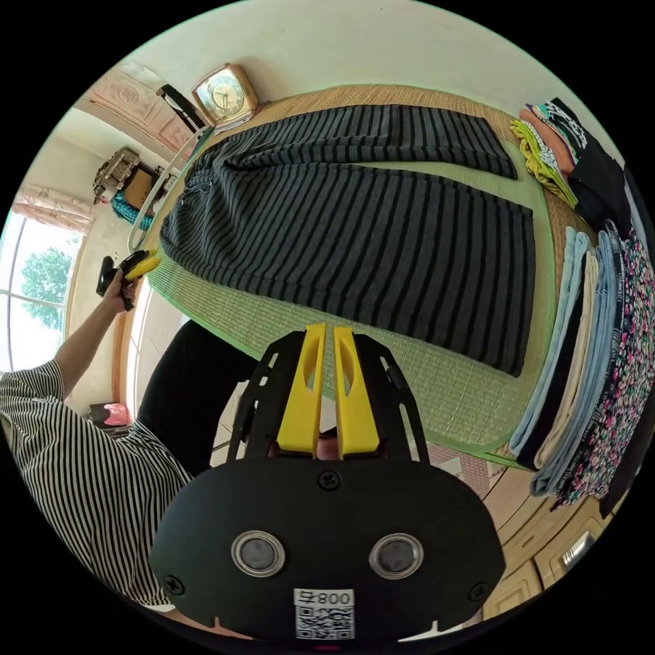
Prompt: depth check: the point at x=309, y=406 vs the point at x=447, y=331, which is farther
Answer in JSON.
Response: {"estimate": "point at x=447, y=331"}

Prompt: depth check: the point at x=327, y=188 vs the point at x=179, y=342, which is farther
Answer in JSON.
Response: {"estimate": "point at x=179, y=342"}

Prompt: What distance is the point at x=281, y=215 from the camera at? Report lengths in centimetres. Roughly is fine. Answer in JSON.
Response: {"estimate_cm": 28}

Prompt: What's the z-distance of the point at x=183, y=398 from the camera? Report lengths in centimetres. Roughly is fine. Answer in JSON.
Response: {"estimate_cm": 30}

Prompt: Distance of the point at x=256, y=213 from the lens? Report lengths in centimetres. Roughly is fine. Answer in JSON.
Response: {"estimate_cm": 30}

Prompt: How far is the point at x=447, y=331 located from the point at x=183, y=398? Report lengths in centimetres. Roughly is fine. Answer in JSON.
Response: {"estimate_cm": 46}

